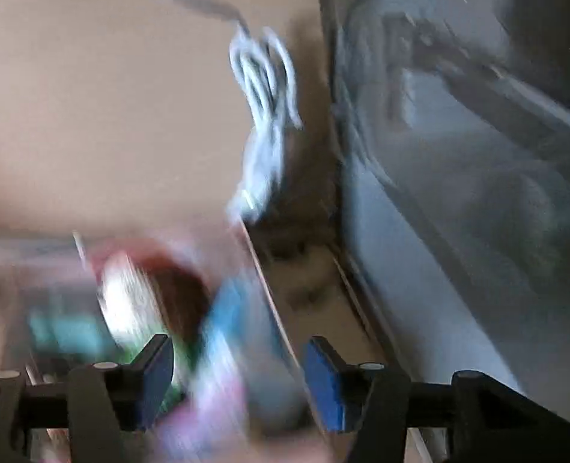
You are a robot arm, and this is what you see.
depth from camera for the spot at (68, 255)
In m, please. 0.36 m
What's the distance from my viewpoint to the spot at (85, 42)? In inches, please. 13 in
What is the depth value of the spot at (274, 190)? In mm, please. 404 mm
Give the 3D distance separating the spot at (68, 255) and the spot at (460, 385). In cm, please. 35 cm
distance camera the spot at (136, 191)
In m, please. 0.41 m
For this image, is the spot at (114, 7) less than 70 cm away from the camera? Yes
